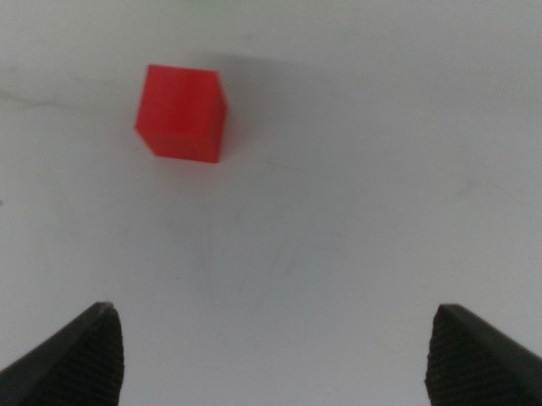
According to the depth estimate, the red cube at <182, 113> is 33.8 centimetres from the camera.
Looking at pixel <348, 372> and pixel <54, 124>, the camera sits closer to pixel <348, 372>.
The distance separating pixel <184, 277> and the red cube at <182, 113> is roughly 11.4 centimetres.
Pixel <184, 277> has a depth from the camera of 35.6 centimetres.
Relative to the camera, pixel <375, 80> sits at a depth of 39.7 centimetres.
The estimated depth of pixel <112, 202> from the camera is 37.6 centimetres.
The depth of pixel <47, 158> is 39.0 centimetres.
